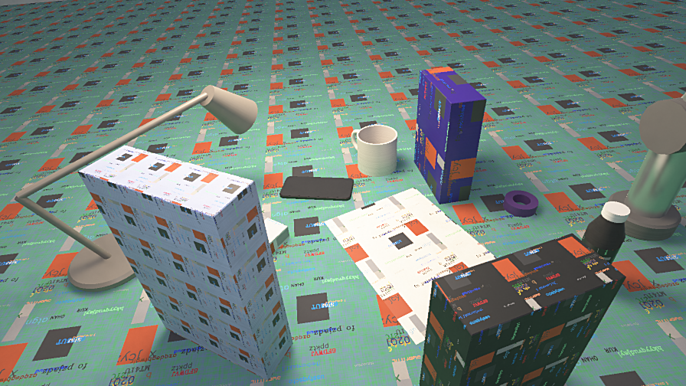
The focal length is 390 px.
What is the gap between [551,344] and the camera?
0.378 m

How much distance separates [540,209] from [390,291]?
0.354m

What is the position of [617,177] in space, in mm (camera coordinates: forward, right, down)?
(811, 571, -33)

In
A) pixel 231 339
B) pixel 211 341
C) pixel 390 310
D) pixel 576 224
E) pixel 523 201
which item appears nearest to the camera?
pixel 231 339

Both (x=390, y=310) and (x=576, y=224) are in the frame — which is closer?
(x=390, y=310)

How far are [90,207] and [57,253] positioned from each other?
0.137m

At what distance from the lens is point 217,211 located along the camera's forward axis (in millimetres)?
343

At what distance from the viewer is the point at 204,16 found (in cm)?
220.9

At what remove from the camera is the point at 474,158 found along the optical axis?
0.718m

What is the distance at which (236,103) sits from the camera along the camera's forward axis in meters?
0.713

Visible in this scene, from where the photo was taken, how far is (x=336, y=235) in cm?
71.9

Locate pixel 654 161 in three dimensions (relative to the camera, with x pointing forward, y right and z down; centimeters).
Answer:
(61.8, 49.3, -4.9)

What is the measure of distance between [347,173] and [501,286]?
56.2 centimetres

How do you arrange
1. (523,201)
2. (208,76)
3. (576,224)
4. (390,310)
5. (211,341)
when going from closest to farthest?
(211,341) → (390,310) → (576,224) → (523,201) → (208,76)

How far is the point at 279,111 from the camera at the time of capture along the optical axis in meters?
1.157

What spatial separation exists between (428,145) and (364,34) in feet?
3.768

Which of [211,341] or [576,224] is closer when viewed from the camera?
[211,341]

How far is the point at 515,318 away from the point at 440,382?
13.0 centimetres

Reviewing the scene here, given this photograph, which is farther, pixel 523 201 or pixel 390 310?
pixel 523 201

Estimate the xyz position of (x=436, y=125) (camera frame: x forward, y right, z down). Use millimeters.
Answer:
(723, 174, -125)

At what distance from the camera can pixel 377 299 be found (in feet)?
1.969

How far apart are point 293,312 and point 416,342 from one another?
185mm

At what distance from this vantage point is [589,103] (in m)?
1.088
